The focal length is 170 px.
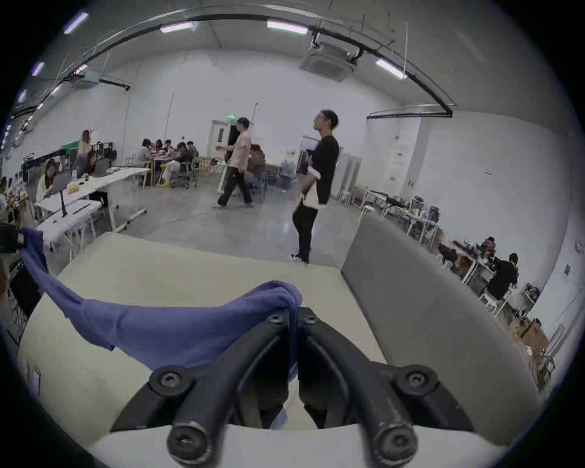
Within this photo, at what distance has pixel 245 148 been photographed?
310.0cm

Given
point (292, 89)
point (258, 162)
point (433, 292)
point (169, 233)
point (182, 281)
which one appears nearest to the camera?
point (433, 292)

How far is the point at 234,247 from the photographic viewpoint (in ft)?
6.84

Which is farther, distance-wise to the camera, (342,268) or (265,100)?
(265,100)

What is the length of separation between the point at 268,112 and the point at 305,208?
17.706 ft

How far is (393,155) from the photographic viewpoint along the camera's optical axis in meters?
6.17

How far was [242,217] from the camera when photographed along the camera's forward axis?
2.98 meters

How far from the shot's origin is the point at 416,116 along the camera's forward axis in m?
3.43

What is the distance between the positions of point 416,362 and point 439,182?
6.77 metres

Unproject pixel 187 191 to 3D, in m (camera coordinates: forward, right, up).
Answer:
(3.568, -2.501, 1.011)

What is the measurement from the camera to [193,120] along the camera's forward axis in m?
4.86

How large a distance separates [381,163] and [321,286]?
738.0cm

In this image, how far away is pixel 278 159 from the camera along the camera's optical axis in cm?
609.0

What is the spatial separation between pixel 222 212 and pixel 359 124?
6.23 metres

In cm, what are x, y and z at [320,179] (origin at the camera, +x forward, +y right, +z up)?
(172.9, 28.5, 57.4)

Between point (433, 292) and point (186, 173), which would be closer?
point (433, 292)

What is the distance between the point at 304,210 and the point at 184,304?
146.6 centimetres

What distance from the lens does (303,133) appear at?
18.796 feet

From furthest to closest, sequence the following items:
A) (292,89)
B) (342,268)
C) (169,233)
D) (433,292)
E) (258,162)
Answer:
(292,89) > (258,162) > (169,233) > (342,268) > (433,292)

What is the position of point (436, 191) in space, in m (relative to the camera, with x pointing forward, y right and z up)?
(4.737, 5.203, 1.548)

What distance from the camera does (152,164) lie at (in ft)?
10.81

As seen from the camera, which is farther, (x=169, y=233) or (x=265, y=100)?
(x=265, y=100)

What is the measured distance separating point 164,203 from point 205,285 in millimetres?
2918
